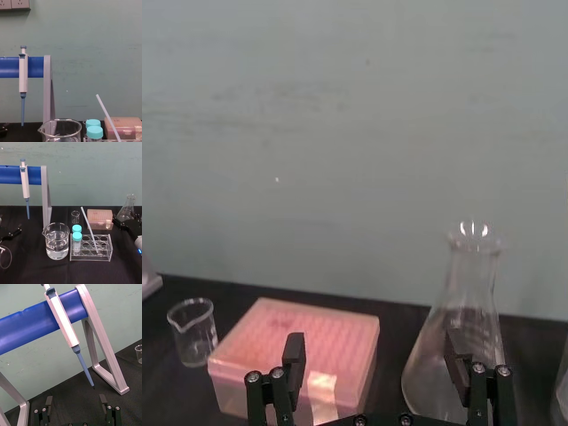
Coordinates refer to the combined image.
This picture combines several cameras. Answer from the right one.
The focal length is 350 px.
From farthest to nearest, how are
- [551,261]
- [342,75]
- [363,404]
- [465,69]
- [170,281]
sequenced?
[551,261]
[342,75]
[465,69]
[170,281]
[363,404]

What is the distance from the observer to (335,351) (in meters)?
0.263

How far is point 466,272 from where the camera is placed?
22.4 centimetres

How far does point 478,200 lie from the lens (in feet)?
1.986

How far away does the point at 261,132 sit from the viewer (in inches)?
25.31

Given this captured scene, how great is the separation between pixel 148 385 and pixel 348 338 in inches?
7.23

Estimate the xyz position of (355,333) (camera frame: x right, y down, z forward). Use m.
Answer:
(0.000, 0.099, 0.283)

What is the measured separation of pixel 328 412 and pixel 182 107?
0.622 m

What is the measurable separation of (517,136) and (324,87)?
32.5cm

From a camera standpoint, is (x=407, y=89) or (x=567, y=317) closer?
(x=407, y=89)

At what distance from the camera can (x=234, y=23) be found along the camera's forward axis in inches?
22.93

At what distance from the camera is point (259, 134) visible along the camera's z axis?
64.5 centimetres

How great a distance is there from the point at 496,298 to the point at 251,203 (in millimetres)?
516

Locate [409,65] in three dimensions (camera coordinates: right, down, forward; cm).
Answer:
(8.6, -23.1, 55.1)

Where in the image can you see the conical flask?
[467, 336]

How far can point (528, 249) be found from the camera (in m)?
0.618

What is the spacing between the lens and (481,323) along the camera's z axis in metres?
0.238

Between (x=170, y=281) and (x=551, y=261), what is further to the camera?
(x=551, y=261)
